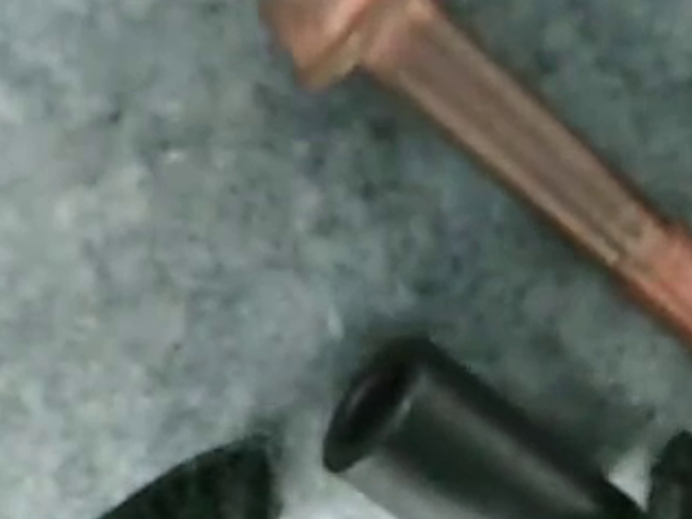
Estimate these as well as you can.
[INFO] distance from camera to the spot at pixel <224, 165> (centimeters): 12.5
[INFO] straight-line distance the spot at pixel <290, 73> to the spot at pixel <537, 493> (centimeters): 6.0
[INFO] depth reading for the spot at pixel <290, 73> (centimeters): 12.3
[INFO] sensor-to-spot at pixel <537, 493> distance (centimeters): 12.2
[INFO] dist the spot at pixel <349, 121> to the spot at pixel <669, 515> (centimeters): 6.1
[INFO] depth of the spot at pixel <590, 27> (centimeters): 12.3
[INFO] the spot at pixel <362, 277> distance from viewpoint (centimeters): 13.1
